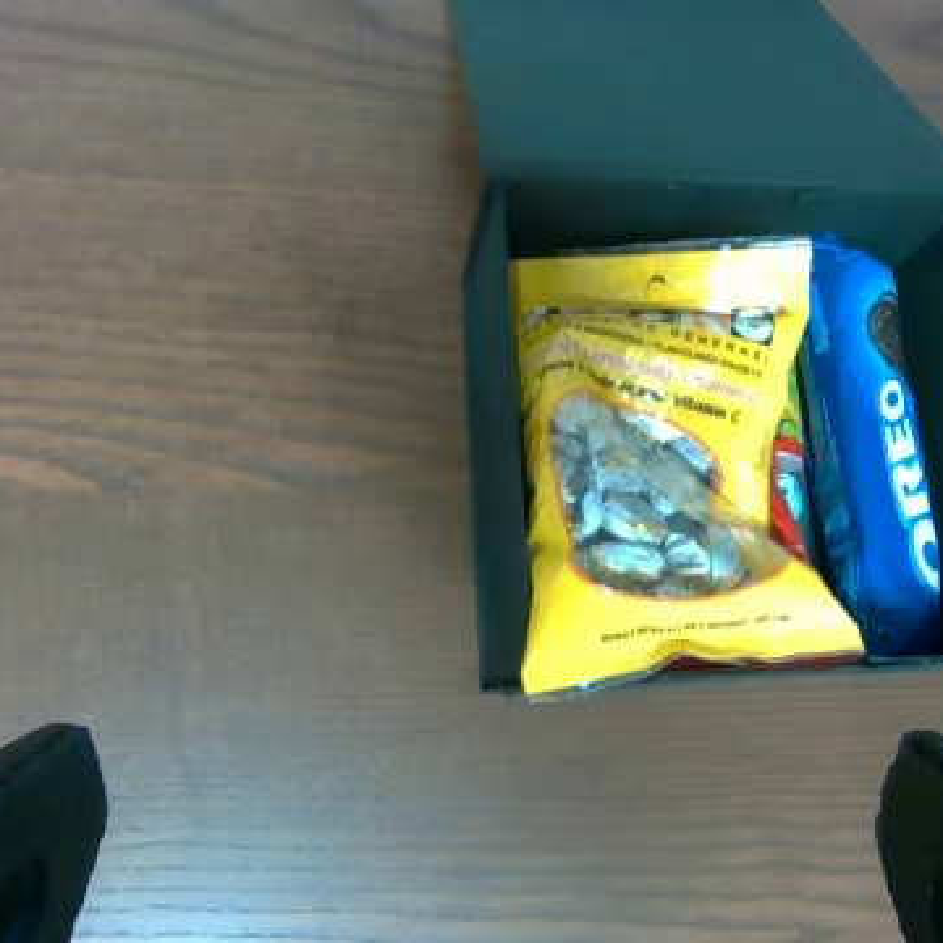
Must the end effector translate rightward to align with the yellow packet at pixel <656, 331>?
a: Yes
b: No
a
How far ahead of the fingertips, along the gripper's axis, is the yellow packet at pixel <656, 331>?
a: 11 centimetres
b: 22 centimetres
b
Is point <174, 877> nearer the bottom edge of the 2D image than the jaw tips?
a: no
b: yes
b
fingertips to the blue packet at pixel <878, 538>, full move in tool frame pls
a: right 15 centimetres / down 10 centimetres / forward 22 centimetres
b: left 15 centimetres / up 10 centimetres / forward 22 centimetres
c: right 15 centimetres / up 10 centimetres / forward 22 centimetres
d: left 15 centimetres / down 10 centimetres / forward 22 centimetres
a
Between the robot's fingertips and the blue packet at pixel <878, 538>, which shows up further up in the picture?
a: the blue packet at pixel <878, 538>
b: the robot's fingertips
a
